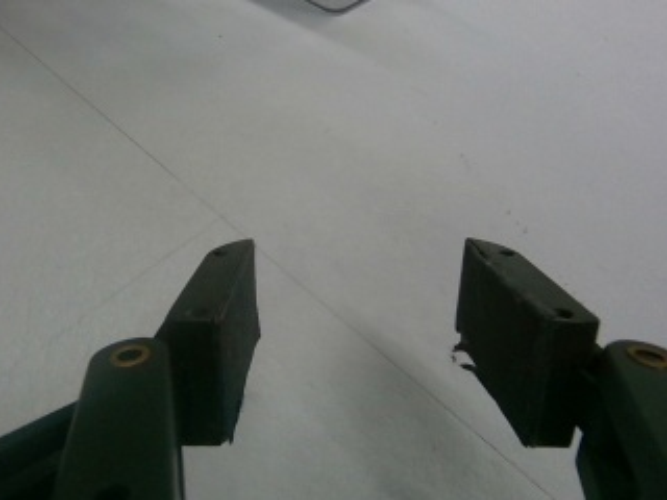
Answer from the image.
From the camera's point of view, is the surface at [40, 57] more than 100 millimeters away?
yes
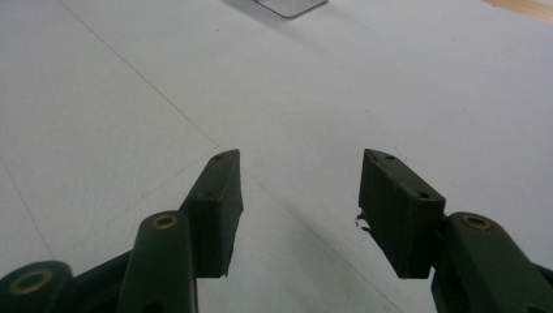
From the camera's point of view, is the surface at [373, 256] more than 300 millimeters away?
no
